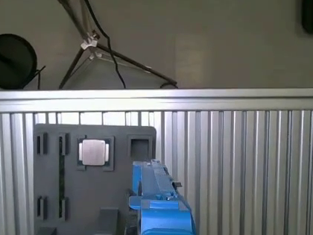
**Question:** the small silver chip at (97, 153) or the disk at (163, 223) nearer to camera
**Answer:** disk

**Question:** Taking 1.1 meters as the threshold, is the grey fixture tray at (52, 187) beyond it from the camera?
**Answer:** No.

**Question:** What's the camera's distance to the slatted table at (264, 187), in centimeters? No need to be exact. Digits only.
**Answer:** 52

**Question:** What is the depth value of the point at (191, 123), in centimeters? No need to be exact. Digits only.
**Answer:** 51

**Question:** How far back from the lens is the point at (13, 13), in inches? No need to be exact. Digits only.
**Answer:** 50

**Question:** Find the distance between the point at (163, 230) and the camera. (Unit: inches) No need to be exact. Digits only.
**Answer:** 4

